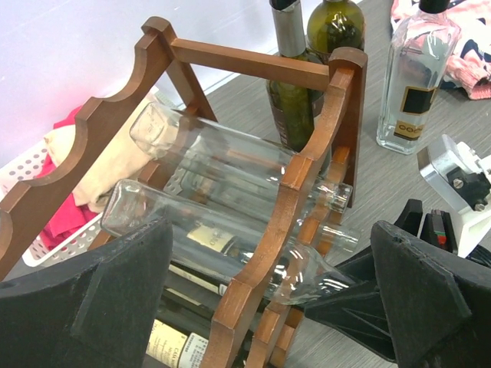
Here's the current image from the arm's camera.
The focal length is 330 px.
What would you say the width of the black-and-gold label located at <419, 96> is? 3.5 cm.
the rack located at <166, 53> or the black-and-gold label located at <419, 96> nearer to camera The rack.
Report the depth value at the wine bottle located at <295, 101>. 37.6 cm.
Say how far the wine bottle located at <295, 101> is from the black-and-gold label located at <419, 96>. 15.9 cm.
